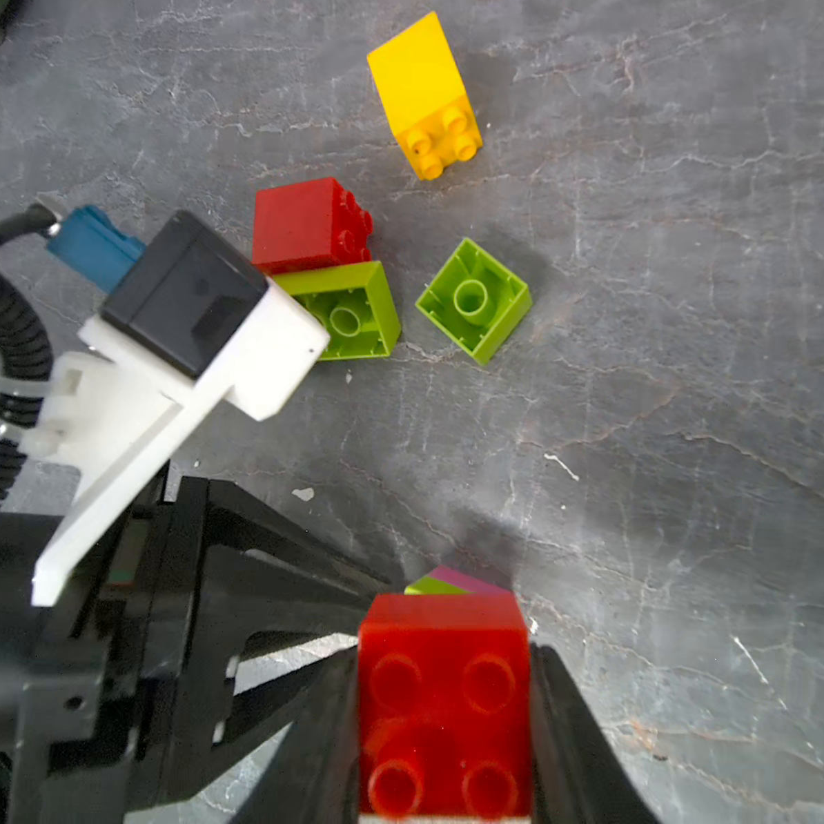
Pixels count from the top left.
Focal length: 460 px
Does a 5 centimetres opening suffice to grasp the yellow brick at pixel (420, 86) across its width?

Yes

